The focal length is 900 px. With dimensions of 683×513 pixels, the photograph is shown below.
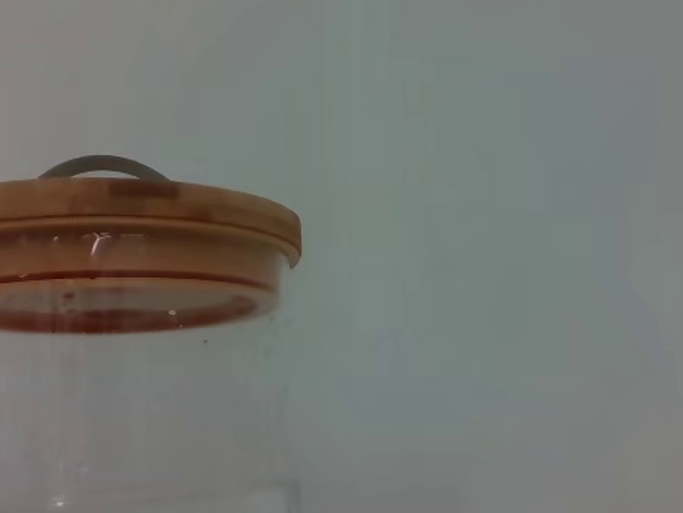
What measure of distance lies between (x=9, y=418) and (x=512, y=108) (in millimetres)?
305

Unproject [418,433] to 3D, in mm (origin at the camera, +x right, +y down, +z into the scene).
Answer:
(41, 94, 478)

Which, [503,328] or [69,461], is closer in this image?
[69,461]

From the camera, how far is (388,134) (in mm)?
506

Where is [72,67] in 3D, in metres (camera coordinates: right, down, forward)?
(-0.148, -0.104, 0.511)

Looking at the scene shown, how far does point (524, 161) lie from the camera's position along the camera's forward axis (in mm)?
503

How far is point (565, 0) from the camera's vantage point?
0.52 m

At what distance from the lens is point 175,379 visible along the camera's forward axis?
1.304 feet

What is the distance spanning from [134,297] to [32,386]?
80 mm

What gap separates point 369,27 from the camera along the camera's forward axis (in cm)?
51.6

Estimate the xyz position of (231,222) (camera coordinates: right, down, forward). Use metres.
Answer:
(-0.039, -0.012, 0.325)

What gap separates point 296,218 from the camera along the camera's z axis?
356mm

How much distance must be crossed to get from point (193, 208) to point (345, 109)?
0.21 m

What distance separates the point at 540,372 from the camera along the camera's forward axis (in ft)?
1.59

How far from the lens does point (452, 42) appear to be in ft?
1.69

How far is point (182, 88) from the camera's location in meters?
0.51

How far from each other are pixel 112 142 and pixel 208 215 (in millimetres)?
208

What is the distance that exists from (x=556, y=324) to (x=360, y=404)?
11.6cm

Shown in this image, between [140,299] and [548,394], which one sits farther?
[548,394]

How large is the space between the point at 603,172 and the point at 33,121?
31.5 cm
